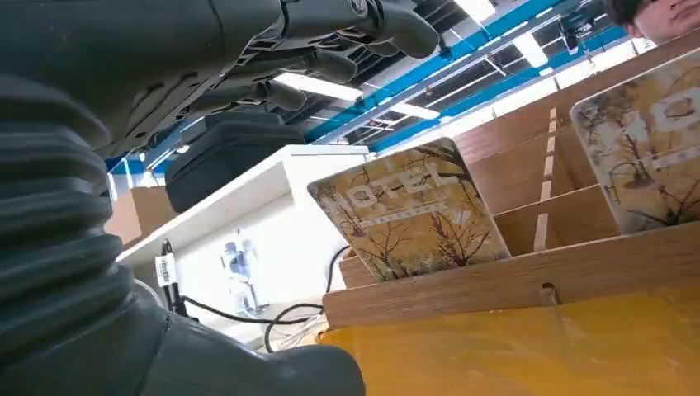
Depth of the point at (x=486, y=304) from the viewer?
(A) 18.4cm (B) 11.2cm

(B) 11.2cm

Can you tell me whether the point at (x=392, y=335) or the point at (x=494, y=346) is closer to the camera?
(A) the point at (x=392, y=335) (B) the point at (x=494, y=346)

(B) the point at (x=494, y=346)

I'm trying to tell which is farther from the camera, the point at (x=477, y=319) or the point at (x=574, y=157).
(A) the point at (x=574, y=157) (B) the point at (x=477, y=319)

(A) the point at (x=574, y=157)

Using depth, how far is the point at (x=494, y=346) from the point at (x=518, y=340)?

0.8cm

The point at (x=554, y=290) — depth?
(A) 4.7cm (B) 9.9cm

(B) 9.9cm

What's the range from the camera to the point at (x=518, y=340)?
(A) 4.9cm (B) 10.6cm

(B) 10.6cm

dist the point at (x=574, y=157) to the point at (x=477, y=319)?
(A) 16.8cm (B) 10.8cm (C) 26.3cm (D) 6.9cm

(B) 10.8cm

